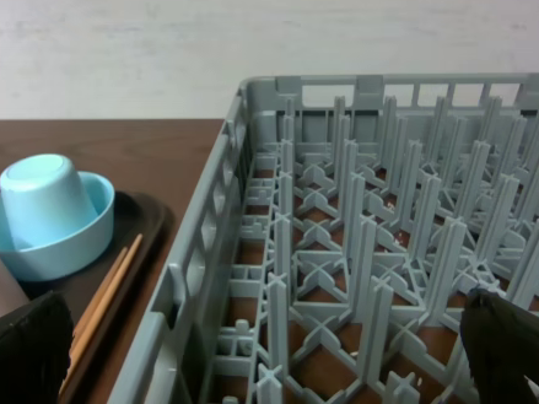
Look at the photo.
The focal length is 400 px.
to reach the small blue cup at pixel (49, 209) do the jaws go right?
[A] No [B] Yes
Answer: [A] No
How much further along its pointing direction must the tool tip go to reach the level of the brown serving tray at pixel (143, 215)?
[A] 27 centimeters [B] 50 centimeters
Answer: [A] 27 centimeters
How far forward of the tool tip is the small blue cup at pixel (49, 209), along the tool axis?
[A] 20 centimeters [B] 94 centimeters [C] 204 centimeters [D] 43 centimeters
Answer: [A] 20 centimeters
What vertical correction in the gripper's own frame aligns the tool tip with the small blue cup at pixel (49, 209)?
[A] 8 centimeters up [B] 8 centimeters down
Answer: [B] 8 centimeters down
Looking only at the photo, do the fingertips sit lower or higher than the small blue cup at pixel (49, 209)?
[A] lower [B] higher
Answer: [A] lower
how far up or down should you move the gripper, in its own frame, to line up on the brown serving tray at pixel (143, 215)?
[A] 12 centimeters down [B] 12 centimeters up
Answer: [A] 12 centimeters down
